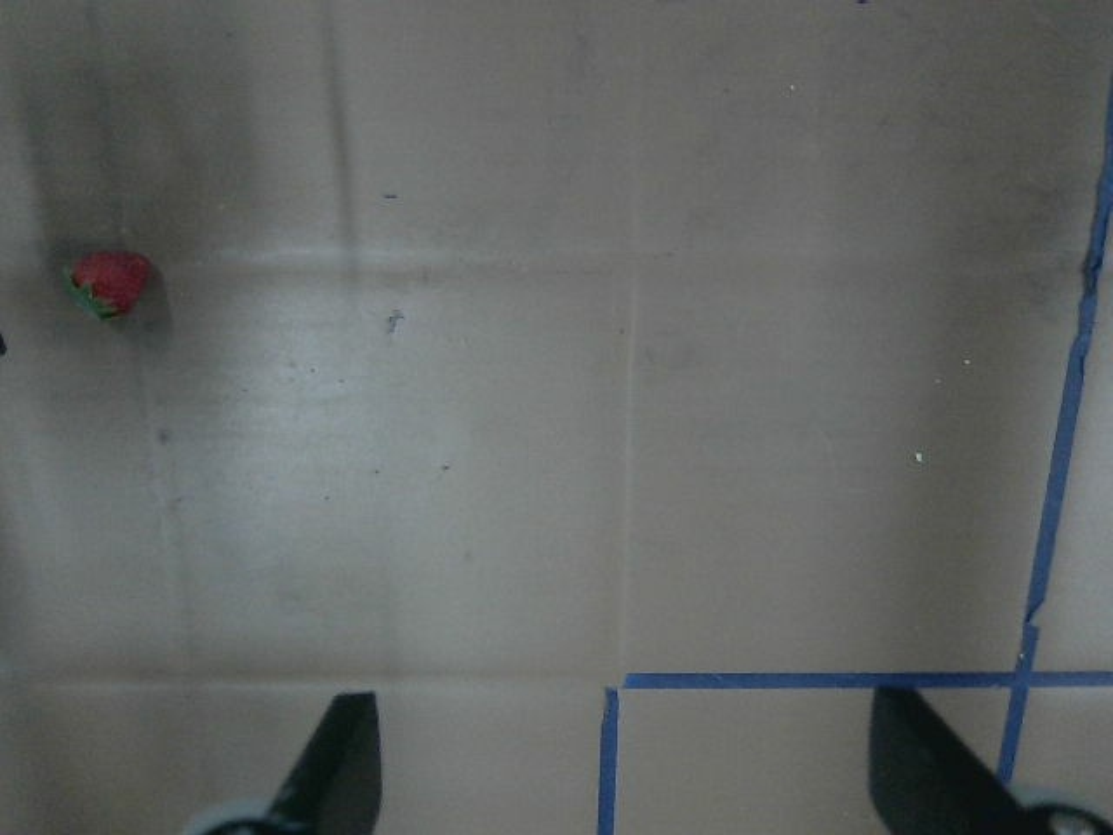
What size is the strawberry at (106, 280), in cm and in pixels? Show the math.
True span ≈ 3.3 cm
Edges: (89, 309), (124, 253)
Apparent span = sqrt((124 - 89)^2 + (309 - 253)^2) = 66 px
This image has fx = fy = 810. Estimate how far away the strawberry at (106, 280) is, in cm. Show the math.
Distance from the camera = focal length * true span / apparent span = 810 * 3.3 / 66 = 40.5 cm
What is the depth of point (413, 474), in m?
0.431
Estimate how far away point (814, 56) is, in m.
0.377
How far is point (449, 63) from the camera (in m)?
0.378
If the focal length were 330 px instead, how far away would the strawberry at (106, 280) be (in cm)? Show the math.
Distance from the camera = focal length * true span / apparent span = 330 * 3.3 / 66 = 16.5 cm
